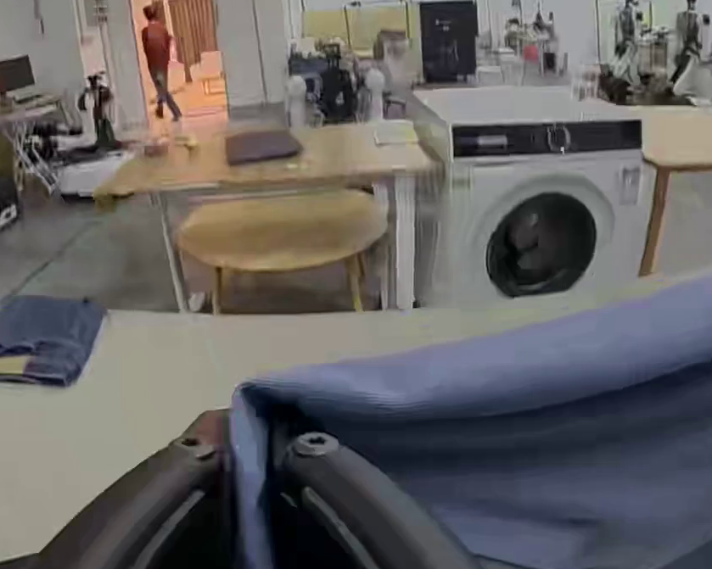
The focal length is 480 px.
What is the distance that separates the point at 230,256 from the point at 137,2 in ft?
17.68

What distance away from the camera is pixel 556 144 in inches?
45.55

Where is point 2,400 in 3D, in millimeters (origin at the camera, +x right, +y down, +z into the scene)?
(-566, 221, 643)

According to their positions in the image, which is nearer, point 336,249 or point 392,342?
point 392,342

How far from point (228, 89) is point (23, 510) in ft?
19.16

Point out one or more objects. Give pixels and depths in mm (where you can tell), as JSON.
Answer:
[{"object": "white washing machine", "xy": [542, 201], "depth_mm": 1253}, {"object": "cloth", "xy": [618, 439]}]

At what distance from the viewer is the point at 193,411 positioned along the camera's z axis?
26.99 inches

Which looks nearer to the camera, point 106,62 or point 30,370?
point 30,370

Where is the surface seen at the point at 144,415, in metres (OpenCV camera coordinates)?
(-0.306, 0.209, 0.668)

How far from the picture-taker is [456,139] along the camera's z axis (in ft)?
3.77

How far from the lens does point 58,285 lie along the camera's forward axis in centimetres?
213.2

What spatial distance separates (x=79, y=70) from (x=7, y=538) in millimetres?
5628

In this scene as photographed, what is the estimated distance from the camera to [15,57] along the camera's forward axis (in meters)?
4.00

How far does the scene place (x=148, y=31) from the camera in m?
5.03

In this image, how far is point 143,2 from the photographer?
496.8cm

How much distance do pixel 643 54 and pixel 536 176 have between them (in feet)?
18.48

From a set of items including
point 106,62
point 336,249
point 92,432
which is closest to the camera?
point 92,432

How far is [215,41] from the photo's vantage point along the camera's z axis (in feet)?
17.69
